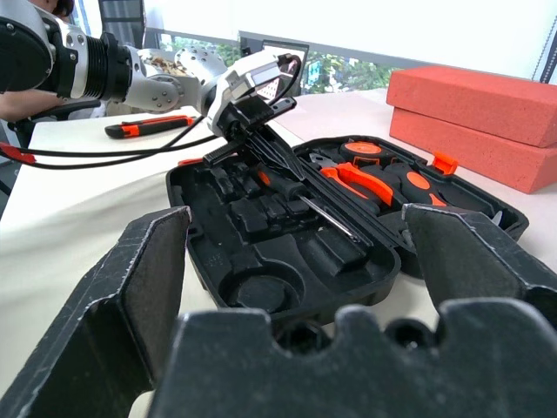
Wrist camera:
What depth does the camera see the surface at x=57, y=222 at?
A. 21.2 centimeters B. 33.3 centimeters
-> B
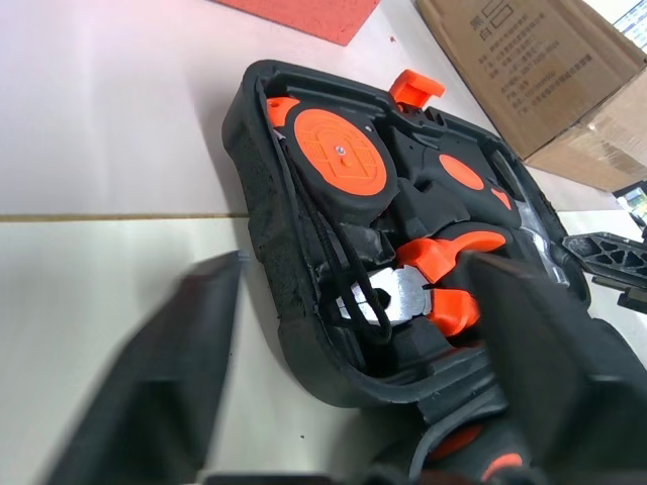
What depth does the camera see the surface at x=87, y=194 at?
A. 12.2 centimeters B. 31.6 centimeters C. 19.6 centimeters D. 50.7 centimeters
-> A
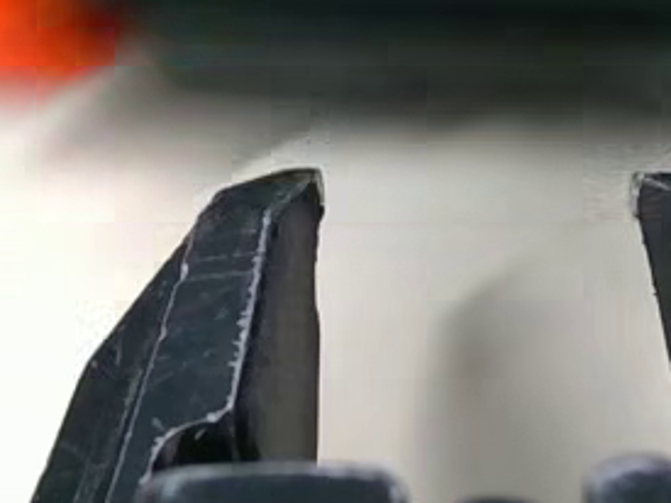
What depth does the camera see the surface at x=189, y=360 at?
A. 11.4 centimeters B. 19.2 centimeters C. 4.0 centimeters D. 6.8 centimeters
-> D
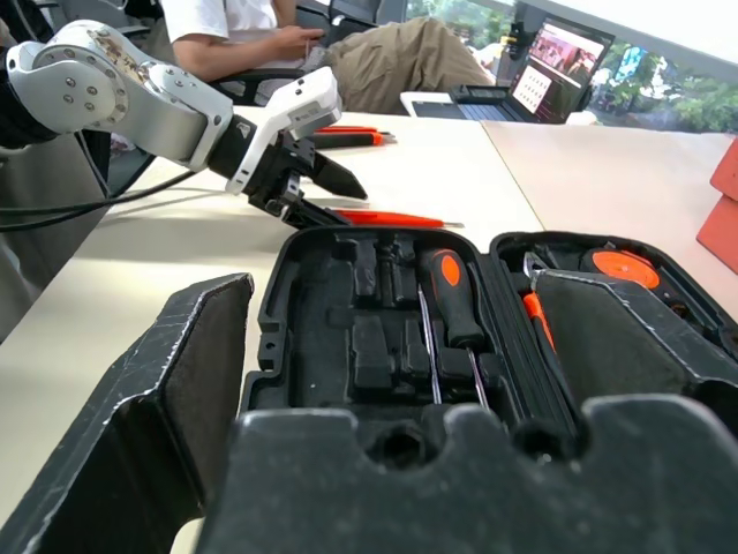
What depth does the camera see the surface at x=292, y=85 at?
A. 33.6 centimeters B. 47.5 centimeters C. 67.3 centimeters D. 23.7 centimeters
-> A
